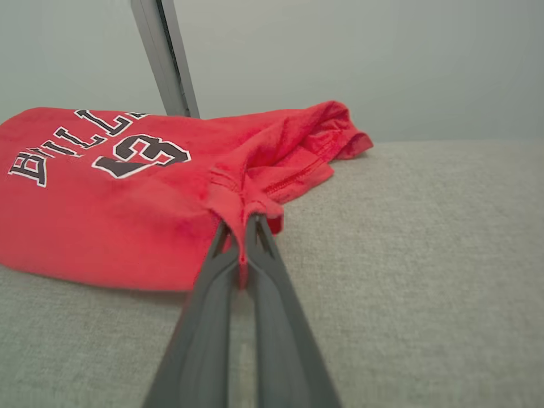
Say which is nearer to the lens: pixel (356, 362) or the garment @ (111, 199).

pixel (356, 362)

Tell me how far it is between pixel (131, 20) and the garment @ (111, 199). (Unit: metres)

0.374 m

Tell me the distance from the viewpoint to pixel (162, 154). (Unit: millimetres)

210 mm

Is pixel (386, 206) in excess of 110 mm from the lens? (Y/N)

Y

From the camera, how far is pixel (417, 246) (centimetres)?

16.1 cm

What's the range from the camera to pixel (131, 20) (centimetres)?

39.5 cm

